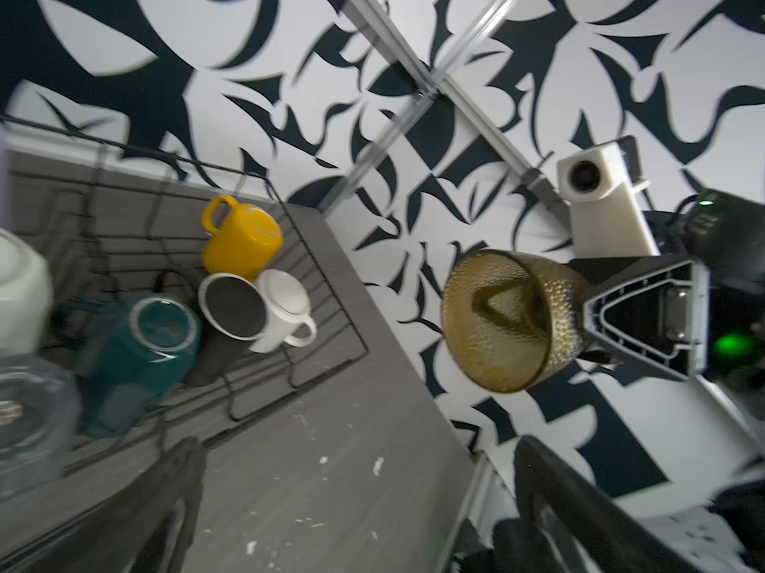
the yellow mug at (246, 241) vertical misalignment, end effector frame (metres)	0.071 down
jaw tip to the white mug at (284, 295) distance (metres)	0.349
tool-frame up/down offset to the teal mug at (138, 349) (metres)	0.057 down
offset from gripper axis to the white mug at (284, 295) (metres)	0.091 left / 0.128 down
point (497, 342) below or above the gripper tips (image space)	above
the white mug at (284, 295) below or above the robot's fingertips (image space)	above
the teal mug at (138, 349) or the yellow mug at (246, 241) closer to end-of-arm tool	teal mug
